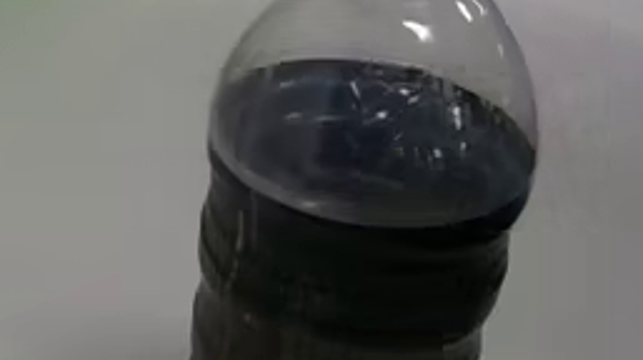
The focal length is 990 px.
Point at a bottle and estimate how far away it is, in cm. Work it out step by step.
Pixel: (359, 258)
Edge pixels: (209, 185), (521, 212)
Apparent size = sqrt((521 - 209)**2 + (212 - 185)**2) = 313 px
Real size ~ 6.3 cm
Depth = focal length * real size / apparent size = 990 * 6.3 / 313 = 19.9 cm
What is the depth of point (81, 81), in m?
0.465
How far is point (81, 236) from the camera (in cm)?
36.8
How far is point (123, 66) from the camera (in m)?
0.483
